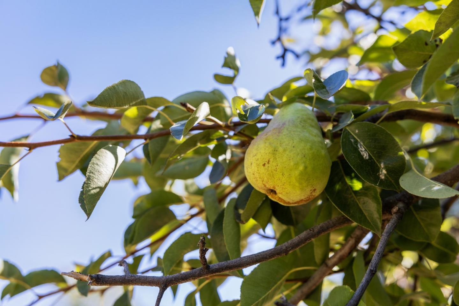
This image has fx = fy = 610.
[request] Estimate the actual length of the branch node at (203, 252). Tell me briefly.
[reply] 0.027 metres end to end.
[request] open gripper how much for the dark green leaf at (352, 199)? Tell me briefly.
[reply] Close to 0.038 metres.
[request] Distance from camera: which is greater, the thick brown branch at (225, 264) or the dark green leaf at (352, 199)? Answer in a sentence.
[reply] The dark green leaf lies farther out.
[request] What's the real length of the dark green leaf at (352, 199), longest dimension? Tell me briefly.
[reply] Best guess, 0.072 metres.
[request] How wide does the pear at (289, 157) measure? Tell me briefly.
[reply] Approximately 0.075 metres.
